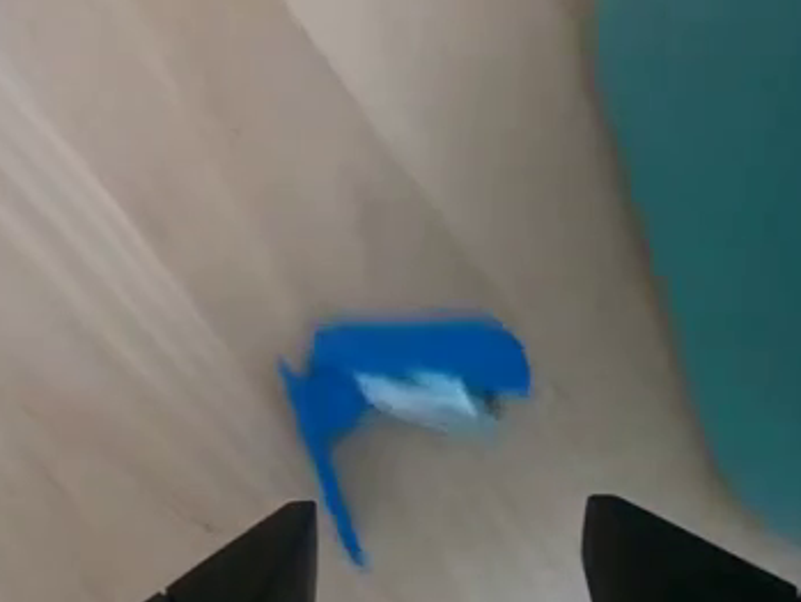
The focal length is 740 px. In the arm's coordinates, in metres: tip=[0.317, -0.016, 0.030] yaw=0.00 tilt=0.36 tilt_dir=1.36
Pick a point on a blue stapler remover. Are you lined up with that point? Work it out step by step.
Blue stapler remover: at (395, 394)
Going straight down, the gripper lands at: (417, 495)
Error right in the image ~ -0.005 m
Error up in the image ~ 0.020 m
Image right, in the arm's axes = (cos(yaw), sin(yaw)) = (cos(0.00), sin(0.00)) = (1.000, 0.000)
Image up, in the arm's axes = (-sin(yaw), cos(yaw)) = (0.000, 1.000)
Move = error right * image right + error up * image up = -0.005 * (1.000, 0.000) + 0.020 * (0.000, 1.000) = (-0.005, 0.020) m
New position = tip + move = (0.317, -0.016) + (-0.005, 0.020) = (0.312, 0.004) m
Distance to move = sqrt((-0.005)**2 + 0.020**2) = 0.021 m
Lined up (within 0.02 m)? 0.021 >= 0.02, so no
